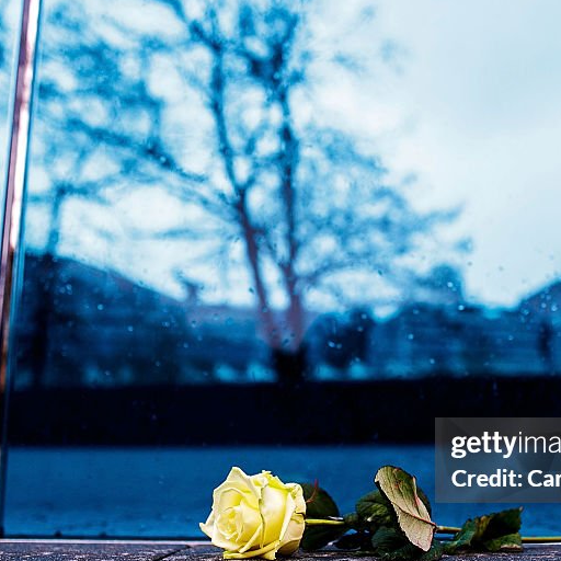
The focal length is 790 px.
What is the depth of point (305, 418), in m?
0.655
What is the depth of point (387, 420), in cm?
65.2
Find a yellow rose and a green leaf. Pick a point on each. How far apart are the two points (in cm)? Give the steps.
Yellow rose: at (256, 516), depth ≈ 43.4 cm
Green leaf: at (408, 505), depth ≈ 43.9 cm
Gap across the image ≈ 8.4 cm
Depth gap = 43.9 - 43.4 = 0.5 cm
Straight-line distance = √(gap across the image² + depth gap²) = √(8.4² + 0.5²) = 8.4 cm
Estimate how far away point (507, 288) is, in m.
0.652
